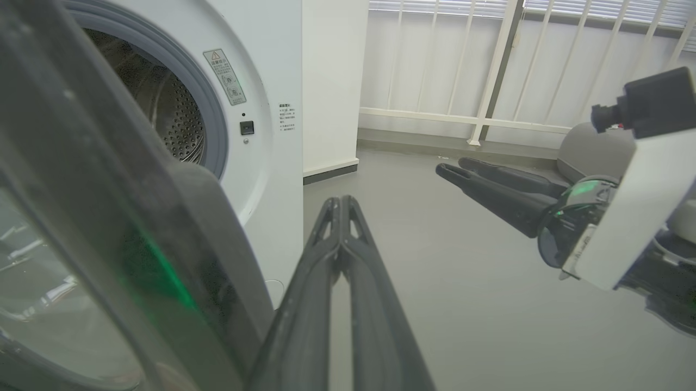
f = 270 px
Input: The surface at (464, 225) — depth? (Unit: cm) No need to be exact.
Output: approx. 105 cm
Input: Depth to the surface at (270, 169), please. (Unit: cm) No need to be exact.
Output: approx. 49 cm
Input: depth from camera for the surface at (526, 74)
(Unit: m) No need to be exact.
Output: approx. 1.36 m
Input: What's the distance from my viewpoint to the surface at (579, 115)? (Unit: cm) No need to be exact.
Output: approx. 142 cm
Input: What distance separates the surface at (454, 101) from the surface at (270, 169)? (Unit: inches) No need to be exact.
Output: approx. 54 in
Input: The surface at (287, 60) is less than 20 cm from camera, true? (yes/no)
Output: no
